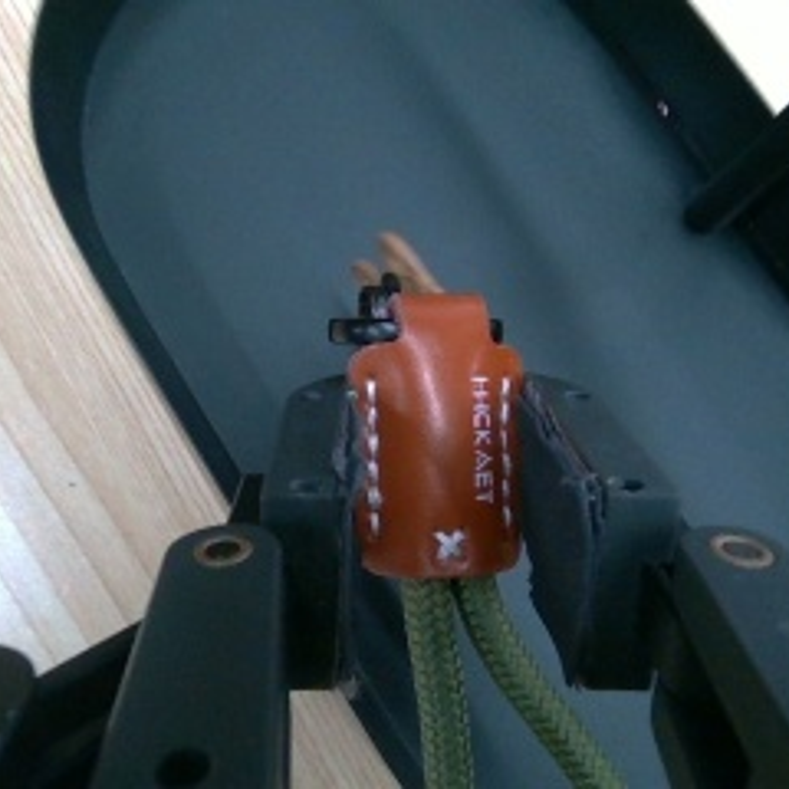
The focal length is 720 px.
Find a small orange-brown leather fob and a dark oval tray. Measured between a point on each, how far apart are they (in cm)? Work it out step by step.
Small orange-brown leather fob: pixel (438, 379), depth ≈ 9.5 cm
Dark oval tray: pixel (264, 129), depth ≈ 19.7 cm
Difference in the image plane ≈ 8.1 cm
Depth difference = 19.7 − 9.5 = 10.2 cm
Distance = √(difference in the image plane² + depth difference²) = √(8.1² + 10.2²) = 13.0 cm
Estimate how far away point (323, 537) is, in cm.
7.5
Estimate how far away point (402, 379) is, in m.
0.096
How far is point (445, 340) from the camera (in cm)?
9.6
